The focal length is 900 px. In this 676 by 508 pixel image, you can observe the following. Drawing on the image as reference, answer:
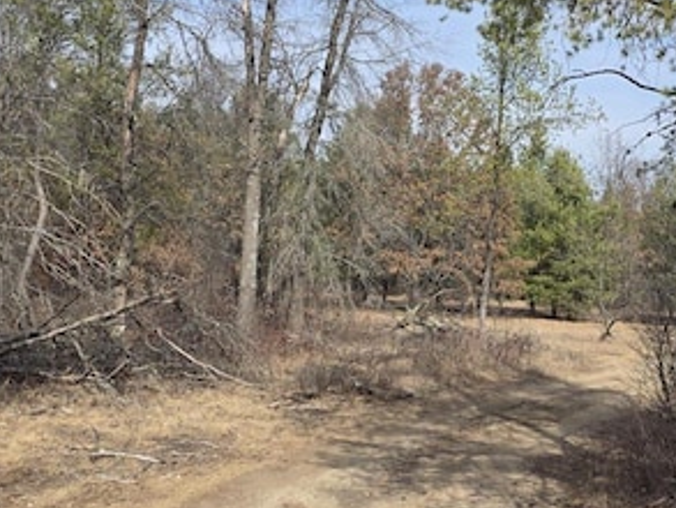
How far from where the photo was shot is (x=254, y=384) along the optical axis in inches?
578

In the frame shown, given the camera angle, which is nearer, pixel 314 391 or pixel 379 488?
pixel 379 488

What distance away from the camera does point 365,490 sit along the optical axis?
929 cm

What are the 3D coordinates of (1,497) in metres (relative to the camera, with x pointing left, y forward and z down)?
(2.84, 8.16, 2.05)

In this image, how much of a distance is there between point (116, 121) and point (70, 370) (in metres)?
5.04

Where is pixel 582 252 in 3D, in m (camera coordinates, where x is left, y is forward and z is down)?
(-10.67, 38.42, -0.05)

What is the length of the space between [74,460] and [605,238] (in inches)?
1225

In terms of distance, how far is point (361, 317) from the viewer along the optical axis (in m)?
25.5

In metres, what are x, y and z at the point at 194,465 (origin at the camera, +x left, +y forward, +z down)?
(1.47, 9.81, 2.19)

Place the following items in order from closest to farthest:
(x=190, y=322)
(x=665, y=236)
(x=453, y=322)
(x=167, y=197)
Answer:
(x=665, y=236) → (x=190, y=322) → (x=167, y=197) → (x=453, y=322)

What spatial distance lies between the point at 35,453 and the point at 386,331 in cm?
1363

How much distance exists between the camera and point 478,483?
9908 mm

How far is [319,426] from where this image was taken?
12477mm

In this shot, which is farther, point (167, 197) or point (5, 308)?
point (167, 197)

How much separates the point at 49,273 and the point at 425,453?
5.31 metres

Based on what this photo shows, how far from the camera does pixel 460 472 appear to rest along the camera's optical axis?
10448 mm

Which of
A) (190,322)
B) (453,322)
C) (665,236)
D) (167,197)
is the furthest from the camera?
(453,322)

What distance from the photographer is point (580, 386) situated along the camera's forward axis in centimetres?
1825

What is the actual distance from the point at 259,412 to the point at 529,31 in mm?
7521

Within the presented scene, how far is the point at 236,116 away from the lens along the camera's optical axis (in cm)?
1799

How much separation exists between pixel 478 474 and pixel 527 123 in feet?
50.0

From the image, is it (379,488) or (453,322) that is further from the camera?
(453,322)

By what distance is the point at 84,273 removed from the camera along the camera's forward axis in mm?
11666
